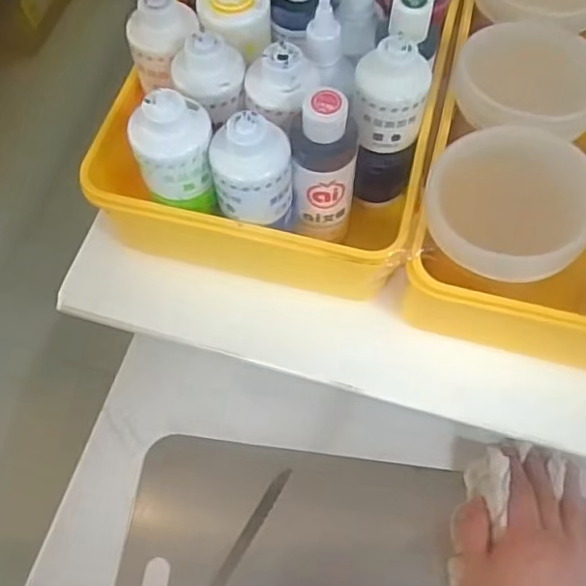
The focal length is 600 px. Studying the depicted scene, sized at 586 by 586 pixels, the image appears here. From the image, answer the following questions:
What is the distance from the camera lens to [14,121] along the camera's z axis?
190.2cm

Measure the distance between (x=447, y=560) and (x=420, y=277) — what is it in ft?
0.933

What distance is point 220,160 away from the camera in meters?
0.367

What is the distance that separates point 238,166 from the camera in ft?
1.201

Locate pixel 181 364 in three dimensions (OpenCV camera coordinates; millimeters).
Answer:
(-109, 69, 589)

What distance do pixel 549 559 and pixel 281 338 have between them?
11.11 inches

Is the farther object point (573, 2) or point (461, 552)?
point (461, 552)

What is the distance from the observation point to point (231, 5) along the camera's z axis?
411mm

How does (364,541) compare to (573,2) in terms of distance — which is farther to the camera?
(364,541)

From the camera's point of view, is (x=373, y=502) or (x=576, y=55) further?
(x=373, y=502)

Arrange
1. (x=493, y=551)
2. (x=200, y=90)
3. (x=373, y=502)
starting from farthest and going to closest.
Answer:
(x=373, y=502)
(x=493, y=551)
(x=200, y=90)

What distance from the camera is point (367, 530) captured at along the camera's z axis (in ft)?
1.812

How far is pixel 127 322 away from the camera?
0.502m

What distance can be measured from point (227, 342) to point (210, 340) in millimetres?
15

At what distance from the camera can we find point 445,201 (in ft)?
1.225

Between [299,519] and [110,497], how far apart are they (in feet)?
0.573

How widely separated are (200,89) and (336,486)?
0.379 metres

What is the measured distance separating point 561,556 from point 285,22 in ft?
1.548

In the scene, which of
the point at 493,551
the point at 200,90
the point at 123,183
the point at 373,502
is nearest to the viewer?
the point at 200,90

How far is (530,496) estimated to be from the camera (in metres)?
0.521

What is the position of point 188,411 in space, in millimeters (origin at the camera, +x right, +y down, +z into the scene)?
(-102, 115, 585)

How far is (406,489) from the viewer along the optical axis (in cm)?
56.4

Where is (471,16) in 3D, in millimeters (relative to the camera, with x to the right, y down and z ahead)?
(142, -220, 480)
